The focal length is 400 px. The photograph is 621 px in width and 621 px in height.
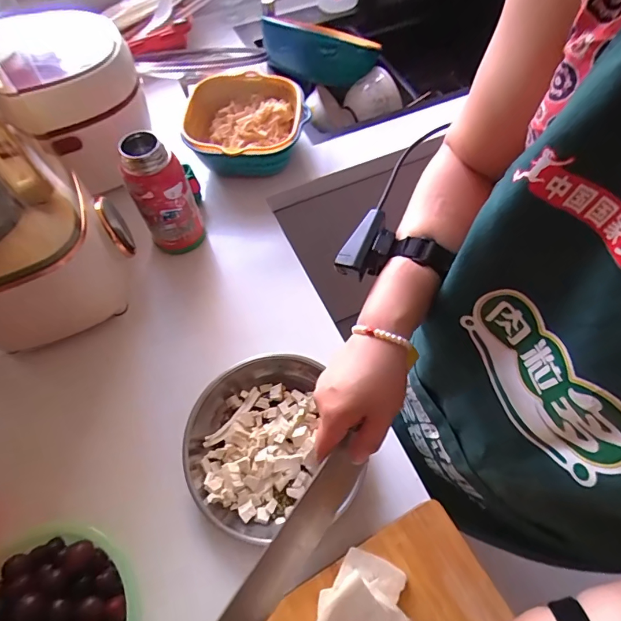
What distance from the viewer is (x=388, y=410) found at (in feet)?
1.14

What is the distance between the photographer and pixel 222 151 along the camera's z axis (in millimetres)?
667

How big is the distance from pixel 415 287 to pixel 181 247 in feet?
1.35

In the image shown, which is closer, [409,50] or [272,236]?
[272,236]

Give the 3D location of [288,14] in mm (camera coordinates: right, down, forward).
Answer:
(-57, -752, 1027)

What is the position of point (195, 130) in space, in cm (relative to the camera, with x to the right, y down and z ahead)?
(-22.2, -34.6, 77.9)

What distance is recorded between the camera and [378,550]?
442 mm

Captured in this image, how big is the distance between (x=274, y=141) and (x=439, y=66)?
0.79 meters

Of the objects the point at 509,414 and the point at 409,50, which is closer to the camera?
the point at 509,414

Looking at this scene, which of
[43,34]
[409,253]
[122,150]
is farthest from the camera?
[43,34]

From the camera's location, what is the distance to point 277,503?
47.2 centimetres

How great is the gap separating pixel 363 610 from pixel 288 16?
1217 millimetres

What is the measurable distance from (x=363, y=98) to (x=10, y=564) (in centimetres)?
95.5

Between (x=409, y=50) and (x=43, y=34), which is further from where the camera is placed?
(x=409, y=50)

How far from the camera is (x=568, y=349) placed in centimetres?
27.3

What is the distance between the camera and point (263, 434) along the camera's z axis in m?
0.50

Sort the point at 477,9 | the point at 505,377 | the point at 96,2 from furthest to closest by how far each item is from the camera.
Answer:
the point at 477,9 → the point at 96,2 → the point at 505,377

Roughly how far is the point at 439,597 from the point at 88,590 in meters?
0.35

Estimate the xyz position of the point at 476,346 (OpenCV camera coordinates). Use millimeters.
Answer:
(148, 32, 361)

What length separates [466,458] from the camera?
0.43 meters

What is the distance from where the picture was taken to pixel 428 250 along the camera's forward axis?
375 millimetres

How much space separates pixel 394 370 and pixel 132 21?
101.6 cm

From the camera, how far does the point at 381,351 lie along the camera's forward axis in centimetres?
34.9
